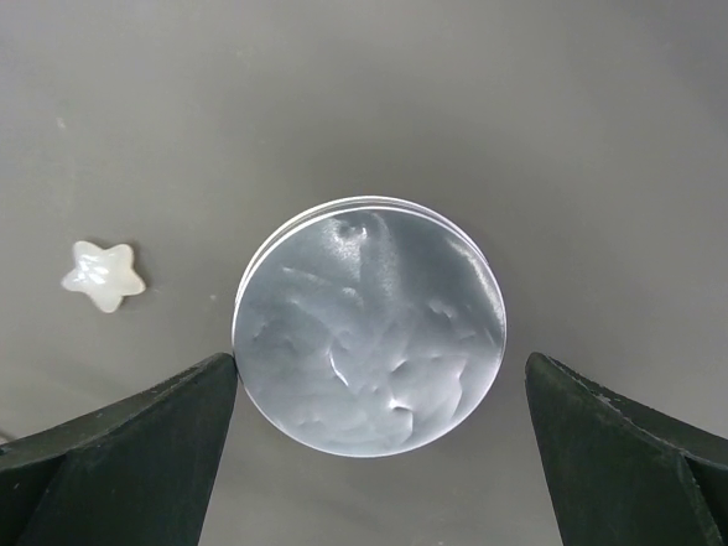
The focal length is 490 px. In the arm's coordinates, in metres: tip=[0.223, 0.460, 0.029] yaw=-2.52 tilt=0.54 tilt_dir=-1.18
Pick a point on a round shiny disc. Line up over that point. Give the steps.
Round shiny disc: at (369, 321)
Where the gripper would land: (380, 367)
Offset right in the image ~ -0.003 m
Offset up in the image ~ 0.016 m
Image right, in the arm's axes = (cos(yaw), sin(yaw)) = (cos(-2.52), sin(-2.52)) = (-0.813, -0.582)
Image up, in the arm's axes = (-sin(yaw), cos(yaw)) = (0.582, -0.813)
Move = offset right * image right + offset up * image up = -0.003 * (-0.813, -0.582) + 0.016 * (0.582, -0.813) = (0.012, -0.011) m
Goal = tip + move = (0.223, 0.460) + (0.012, -0.011) = (0.235, 0.449) m
Length of the move = sqrt(0.012**2 + (-0.011)**2) = 0.016 m
Already lined up (within 0.02 m)? 0.016 < 0.02, so yes
